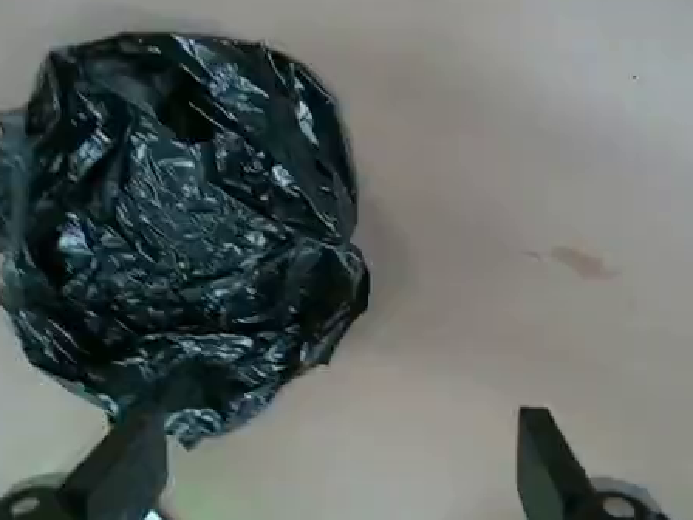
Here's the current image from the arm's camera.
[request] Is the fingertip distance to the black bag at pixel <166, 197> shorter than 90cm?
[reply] yep
